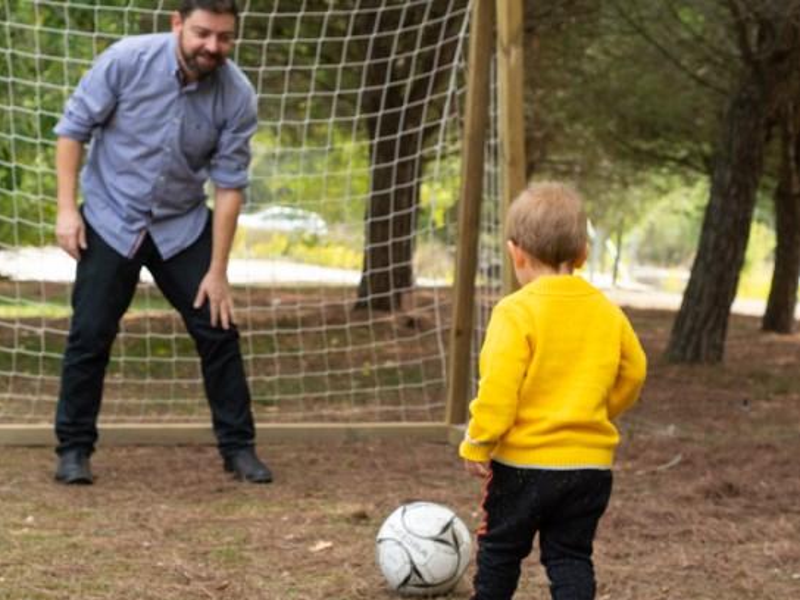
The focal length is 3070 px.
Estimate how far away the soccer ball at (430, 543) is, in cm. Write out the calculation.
Edge pixels: (375, 548), (473, 548)
True span ~ 27.2 cm
Apparent span = 473 - 375 = 98 px
Depth = focal length * true span / apparent span = 3070 * 27.2 / 98 = 852.1 cm
